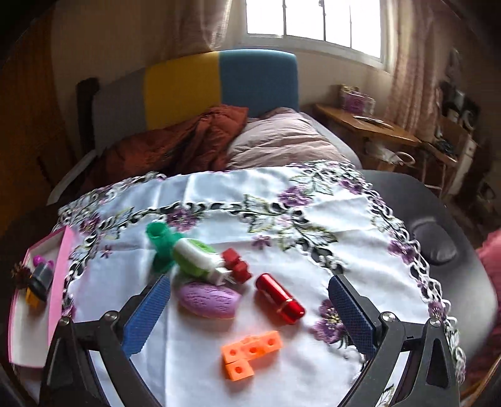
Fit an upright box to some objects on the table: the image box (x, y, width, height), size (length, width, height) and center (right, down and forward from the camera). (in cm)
1. red cylinder: [255, 273, 51, 51]; [6.8, 2.2, 2.2]; [3.1, 11.0, 19.9] cm
2. red plastic block: [231, 261, 21, 22]; [2.1, 1.7, 2.6]; [-1.1, 8.7, 22.4] cm

